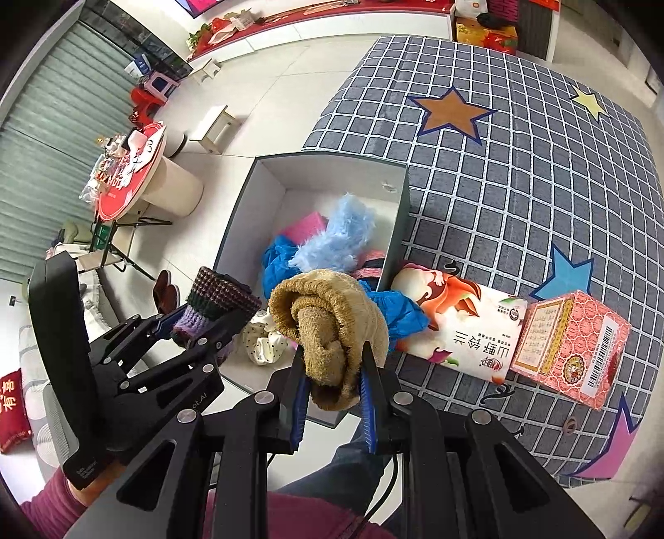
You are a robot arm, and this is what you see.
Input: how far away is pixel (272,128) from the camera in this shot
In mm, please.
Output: 1220 mm
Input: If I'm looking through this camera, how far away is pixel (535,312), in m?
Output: 0.199 m
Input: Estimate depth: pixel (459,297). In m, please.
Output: 0.234 m
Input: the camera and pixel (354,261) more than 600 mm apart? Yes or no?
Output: no
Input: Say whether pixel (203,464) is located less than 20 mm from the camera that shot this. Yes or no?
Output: no
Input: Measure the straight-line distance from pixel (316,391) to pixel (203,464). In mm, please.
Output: 57 mm
